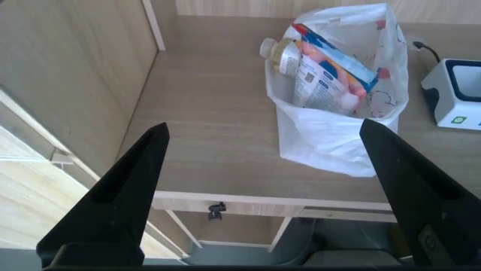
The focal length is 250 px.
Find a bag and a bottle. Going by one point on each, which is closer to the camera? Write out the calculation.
Bag: at (319, 138), depth ≈ 32.9 cm
Bottle: at (281, 52), depth ≈ 45.9 cm
Comparison: 32.9 < 45.9
Closer: bag
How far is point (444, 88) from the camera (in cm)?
41.4
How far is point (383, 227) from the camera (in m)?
1.003
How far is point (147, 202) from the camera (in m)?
0.106
